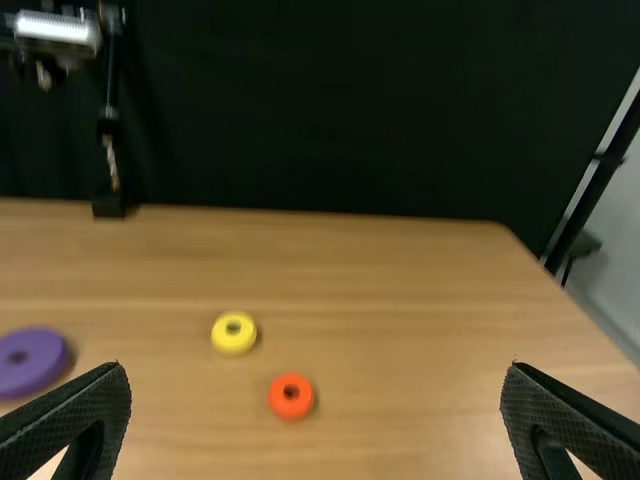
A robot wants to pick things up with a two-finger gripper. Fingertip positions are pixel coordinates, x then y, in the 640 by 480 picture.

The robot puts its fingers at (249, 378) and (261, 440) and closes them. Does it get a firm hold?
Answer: No

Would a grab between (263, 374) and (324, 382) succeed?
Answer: No

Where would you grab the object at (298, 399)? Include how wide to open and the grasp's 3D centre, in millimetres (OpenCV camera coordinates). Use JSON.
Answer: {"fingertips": [[258, 398], [322, 406]], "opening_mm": 63, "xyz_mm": [-22, 155, 373]}

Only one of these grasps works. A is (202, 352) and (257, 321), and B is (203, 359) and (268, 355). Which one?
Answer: A

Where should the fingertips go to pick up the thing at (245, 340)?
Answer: [[202, 340], [264, 337]]

